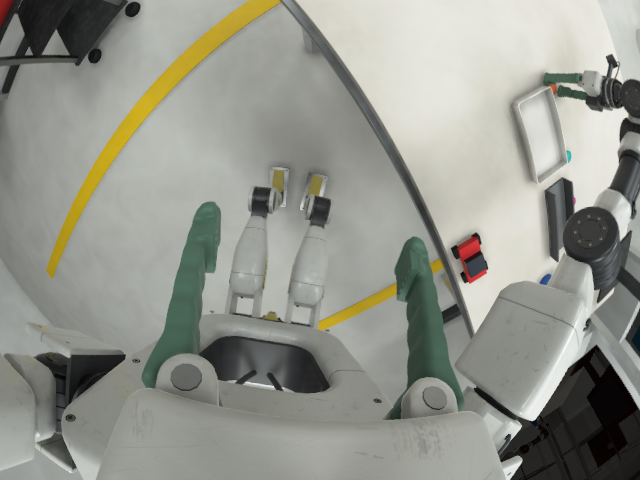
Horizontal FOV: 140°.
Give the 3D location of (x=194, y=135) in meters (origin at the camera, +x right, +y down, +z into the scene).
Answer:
(-0.683, -0.569, 1.231)

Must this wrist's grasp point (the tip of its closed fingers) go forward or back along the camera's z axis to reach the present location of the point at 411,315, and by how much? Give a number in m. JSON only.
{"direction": "back", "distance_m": 0.047}

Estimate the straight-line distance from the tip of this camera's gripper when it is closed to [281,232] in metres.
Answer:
1.367

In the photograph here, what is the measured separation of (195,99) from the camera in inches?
44.73

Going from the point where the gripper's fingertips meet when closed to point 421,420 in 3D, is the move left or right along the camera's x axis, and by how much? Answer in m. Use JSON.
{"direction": "right", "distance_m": 0.031}

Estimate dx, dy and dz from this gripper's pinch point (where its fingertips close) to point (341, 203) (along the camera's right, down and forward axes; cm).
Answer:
(12.5, -20.3, 126.8)

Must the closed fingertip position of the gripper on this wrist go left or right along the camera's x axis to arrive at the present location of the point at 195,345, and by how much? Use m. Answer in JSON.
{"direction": "left", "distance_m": 0.040}

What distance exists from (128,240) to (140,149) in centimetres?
68.7

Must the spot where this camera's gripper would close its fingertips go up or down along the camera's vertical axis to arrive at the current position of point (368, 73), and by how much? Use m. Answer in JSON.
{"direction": "up", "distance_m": 0.313}

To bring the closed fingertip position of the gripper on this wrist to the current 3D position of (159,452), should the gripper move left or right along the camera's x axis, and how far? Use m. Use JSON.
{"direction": "left", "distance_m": 0.027}

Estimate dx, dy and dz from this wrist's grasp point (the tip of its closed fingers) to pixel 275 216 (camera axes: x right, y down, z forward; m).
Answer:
(-0.249, -0.134, 1.299)

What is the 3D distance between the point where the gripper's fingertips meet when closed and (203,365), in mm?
121

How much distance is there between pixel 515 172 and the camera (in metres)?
0.505

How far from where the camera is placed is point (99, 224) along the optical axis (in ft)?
4.785

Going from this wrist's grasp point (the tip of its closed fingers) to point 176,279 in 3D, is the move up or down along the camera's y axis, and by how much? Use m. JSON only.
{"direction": "down", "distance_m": 0.017}

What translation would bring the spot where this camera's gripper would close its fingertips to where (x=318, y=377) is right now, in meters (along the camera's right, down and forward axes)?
(0.002, 0.246, 0.245)

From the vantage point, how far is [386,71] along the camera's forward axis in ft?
1.359

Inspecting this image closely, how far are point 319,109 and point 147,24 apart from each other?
116.2cm

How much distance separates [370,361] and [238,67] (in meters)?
2.410

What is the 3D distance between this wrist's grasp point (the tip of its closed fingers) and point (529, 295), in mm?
328
